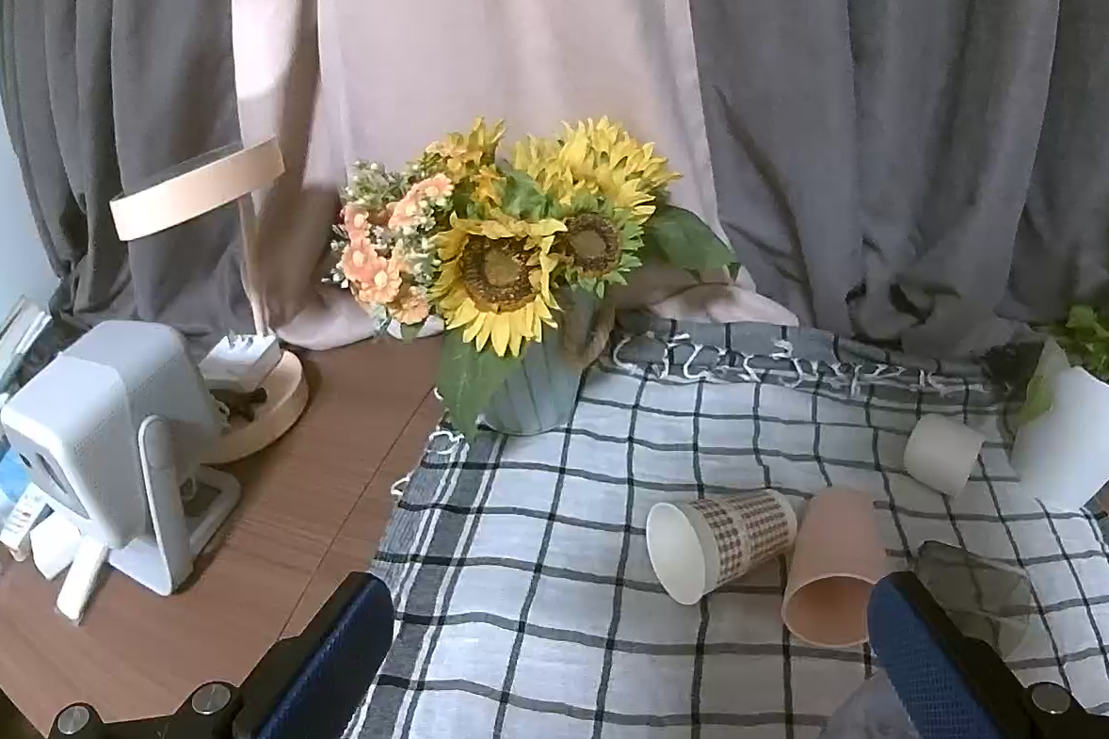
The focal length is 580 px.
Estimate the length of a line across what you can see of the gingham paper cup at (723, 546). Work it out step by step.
Real size ≈ 6.0 cm
Edges: (717, 496), (728, 582)
Size in the image = √((728 - 717)² + (582 - 496)²) = 87 px
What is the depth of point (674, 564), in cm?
39.3
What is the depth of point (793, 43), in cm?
40.9
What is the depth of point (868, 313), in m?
0.594
